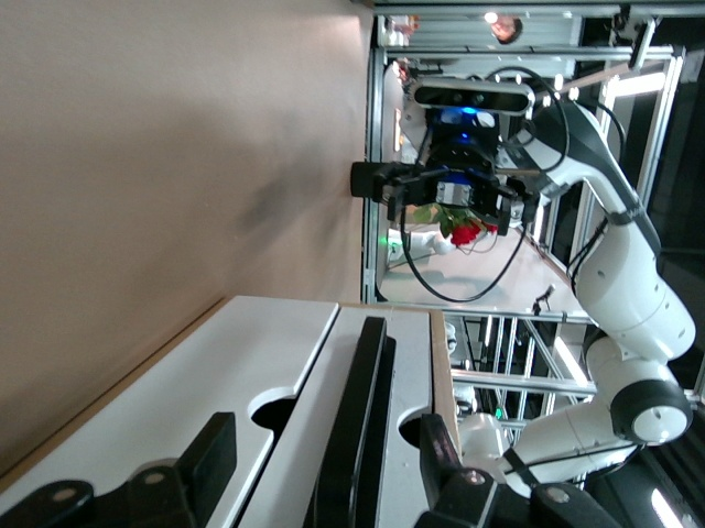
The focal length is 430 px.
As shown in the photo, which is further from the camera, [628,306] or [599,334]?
[599,334]

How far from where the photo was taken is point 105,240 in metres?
0.243

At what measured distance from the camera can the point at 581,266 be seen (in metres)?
0.594

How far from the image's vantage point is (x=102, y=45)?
0.232 meters

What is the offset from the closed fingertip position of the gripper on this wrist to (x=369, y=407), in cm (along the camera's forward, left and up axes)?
(5.9, -1.7, -1.1)

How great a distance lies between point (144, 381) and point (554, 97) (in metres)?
0.505

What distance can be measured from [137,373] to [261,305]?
0.123m

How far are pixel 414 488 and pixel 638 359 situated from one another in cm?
53.9

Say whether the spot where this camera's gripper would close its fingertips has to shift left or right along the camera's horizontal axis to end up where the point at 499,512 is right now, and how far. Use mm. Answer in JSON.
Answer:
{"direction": "right", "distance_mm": 45}

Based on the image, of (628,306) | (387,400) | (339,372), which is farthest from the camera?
(628,306)

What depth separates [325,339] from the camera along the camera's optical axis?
1.063ft

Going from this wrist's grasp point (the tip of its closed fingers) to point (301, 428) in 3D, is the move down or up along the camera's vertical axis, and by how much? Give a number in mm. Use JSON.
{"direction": "down", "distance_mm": 23}

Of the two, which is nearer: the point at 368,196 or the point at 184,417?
the point at 184,417

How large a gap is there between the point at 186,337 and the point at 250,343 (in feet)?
0.169

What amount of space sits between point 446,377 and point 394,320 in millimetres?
86

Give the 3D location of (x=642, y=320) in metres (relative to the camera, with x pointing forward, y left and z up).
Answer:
(0.556, -0.377, -0.068)

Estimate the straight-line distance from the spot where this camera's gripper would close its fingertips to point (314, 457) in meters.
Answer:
0.053

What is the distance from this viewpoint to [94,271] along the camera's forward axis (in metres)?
0.235

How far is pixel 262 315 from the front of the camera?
354 millimetres

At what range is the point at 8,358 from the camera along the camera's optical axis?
0.188 m

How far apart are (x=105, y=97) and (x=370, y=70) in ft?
5.203

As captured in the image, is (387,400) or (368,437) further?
(387,400)

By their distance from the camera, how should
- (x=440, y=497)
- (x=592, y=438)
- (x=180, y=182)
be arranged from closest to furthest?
(x=440, y=497) < (x=180, y=182) < (x=592, y=438)

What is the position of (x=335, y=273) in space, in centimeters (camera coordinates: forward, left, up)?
(100.3, 4.8, -1.1)

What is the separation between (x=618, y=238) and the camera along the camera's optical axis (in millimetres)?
543

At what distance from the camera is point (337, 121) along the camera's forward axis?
90.6cm

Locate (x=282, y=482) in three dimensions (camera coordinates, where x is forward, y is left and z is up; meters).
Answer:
(0.190, 0.033, -0.096)
